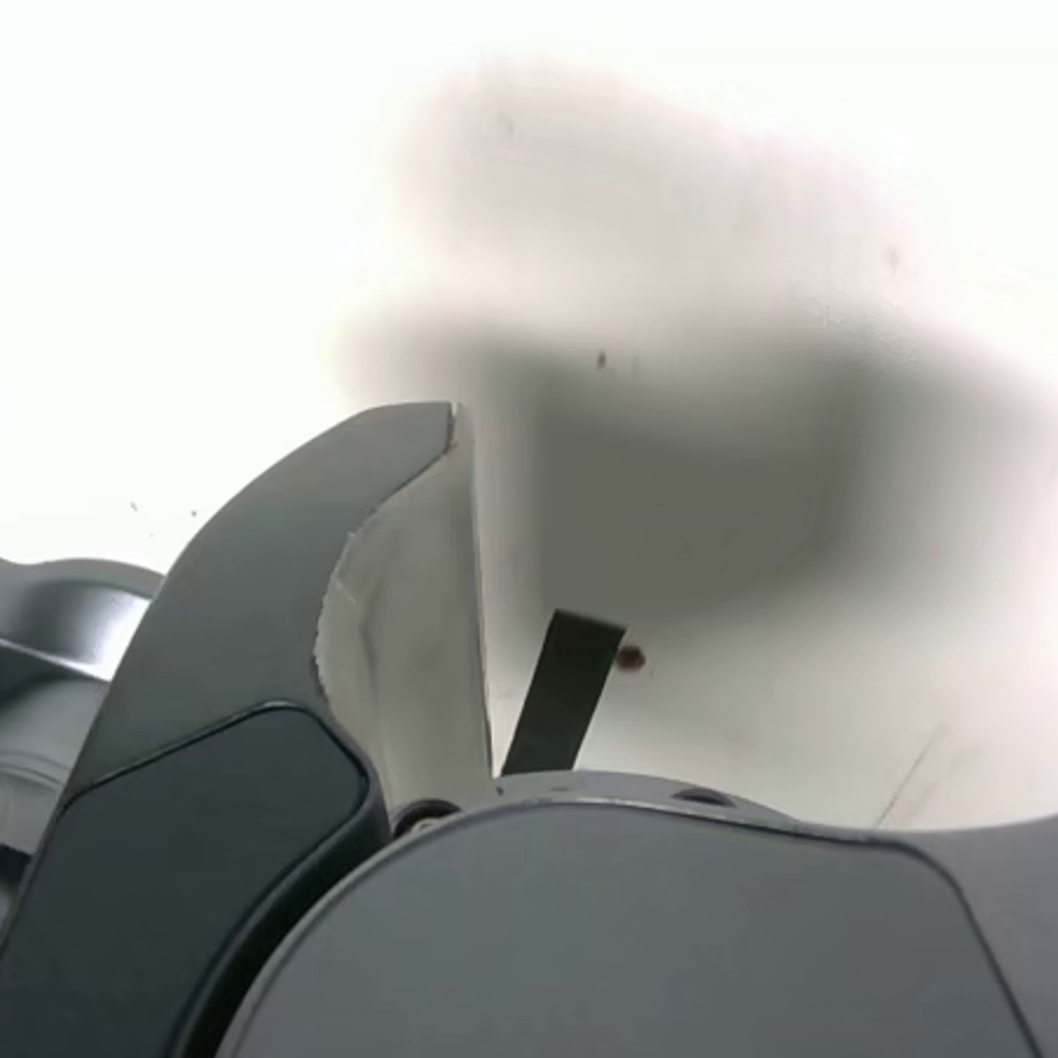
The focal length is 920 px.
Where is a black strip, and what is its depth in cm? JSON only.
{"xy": [579, 649], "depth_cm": 25.2}
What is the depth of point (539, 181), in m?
0.192
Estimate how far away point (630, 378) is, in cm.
21.1
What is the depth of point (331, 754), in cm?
7.1
